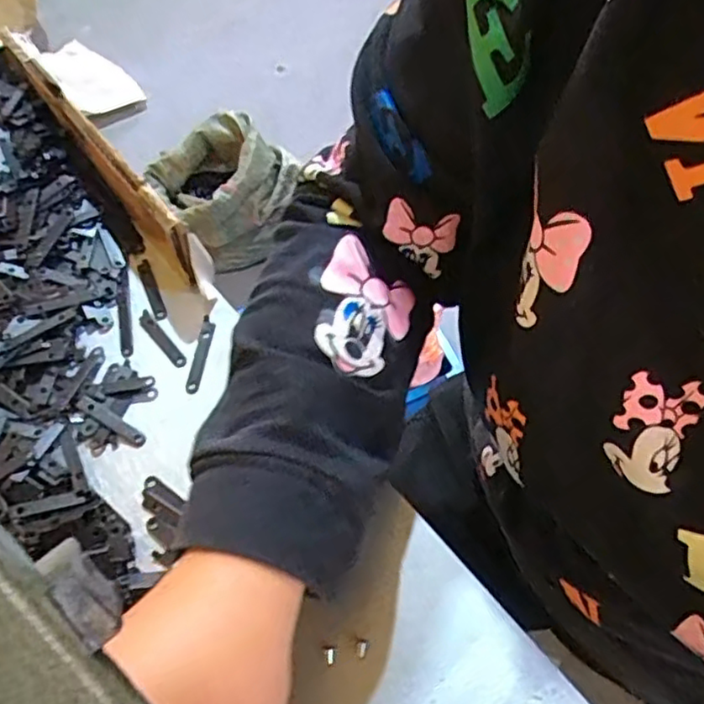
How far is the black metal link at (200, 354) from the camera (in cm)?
42.2
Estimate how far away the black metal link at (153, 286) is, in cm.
45.8
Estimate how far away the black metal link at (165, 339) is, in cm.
43.0
